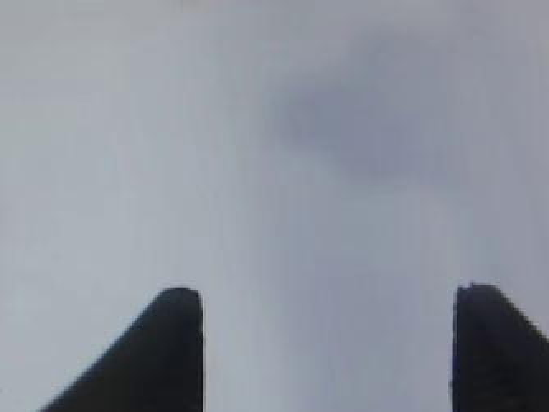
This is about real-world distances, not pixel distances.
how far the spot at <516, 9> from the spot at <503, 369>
Approximately 30.2 centimetres
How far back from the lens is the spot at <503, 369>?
Approximately 9.4 centimetres
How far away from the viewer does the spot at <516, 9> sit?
Approximately 36.3 centimetres
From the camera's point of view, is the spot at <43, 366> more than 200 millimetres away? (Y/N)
Y
